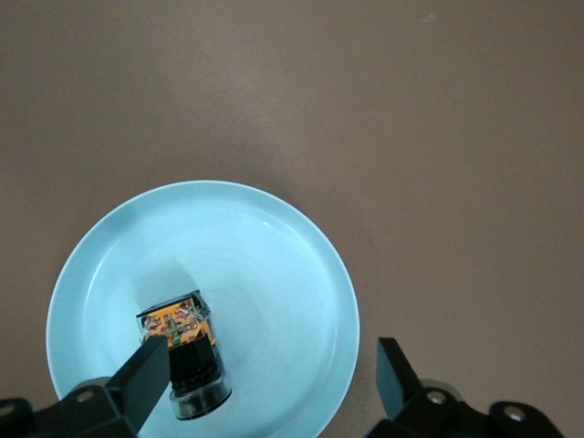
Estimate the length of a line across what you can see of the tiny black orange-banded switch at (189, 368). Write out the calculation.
True size ≈ 6.8 cm
Edge pixels: (167, 300), (205, 414)
Size in pixels = √((205 - 167)² + (414 - 300)²) = 120 px
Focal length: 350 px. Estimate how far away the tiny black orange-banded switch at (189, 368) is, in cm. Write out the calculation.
Depth = focal length × true size / size in pixels = 350 × 6.8 / 120 = 19.8 cm
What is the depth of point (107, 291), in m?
0.222
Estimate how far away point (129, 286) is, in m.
0.224
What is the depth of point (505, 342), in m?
0.249
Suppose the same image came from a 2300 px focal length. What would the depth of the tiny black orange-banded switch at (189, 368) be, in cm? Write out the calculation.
Depth = focal length × true size / size in pixels = 2300 × 6.8 / 120 = 130.3 cm
